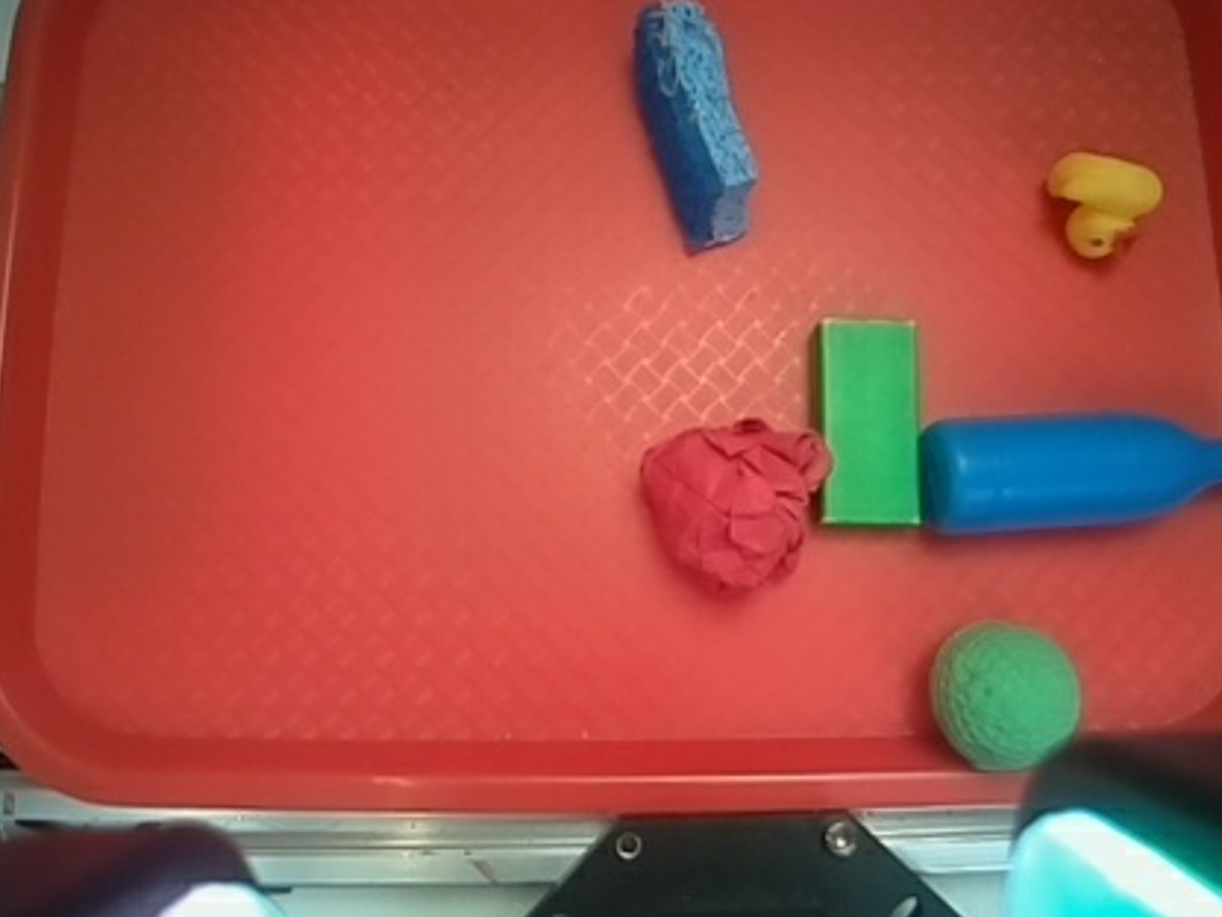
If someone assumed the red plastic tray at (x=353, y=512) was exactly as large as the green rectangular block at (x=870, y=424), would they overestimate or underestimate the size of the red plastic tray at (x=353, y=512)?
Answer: underestimate
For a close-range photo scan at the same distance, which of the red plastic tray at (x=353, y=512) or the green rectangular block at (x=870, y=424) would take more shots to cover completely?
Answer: the red plastic tray
